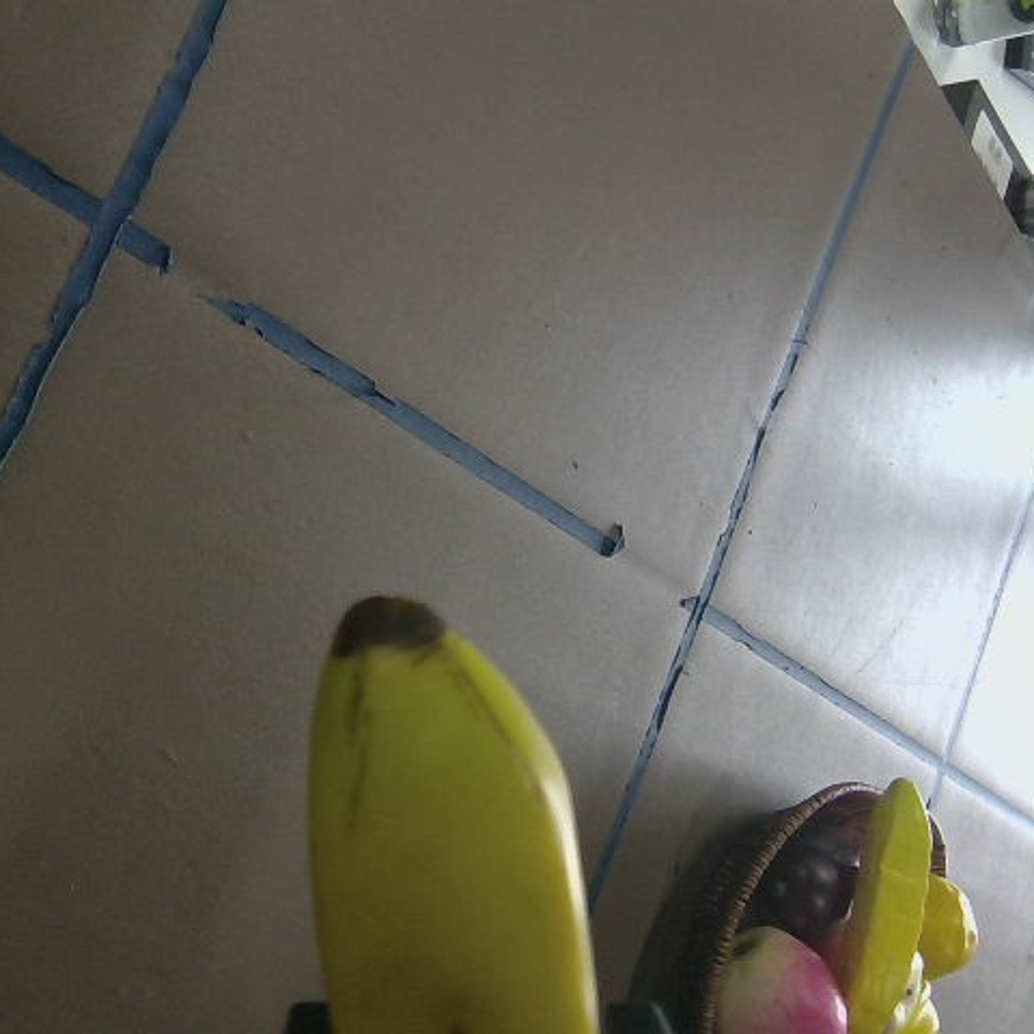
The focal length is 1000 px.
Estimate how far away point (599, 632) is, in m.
0.529
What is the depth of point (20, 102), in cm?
31.6
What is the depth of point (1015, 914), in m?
0.985
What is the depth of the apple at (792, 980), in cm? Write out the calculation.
Real span ≈ 6.1 cm
Opposite edges: (724, 980), (832, 980)
Span in pixels = 832 − 724 = 108 px
Distance from the camera = focal length × real span / span in pixels = 1000 × 6.1 / 108 = 56.5 cm
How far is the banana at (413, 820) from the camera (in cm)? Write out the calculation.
Real span ≈ 3.6 cm
Opposite edges: (310, 829), (572, 808)
Span in pixels = √((572 − 310)² + (829 − 808)²) = 263 px
Distance from the camera = focal length × real span / span in pixels = 1000 × 3.6 / 263 = 13.7 cm
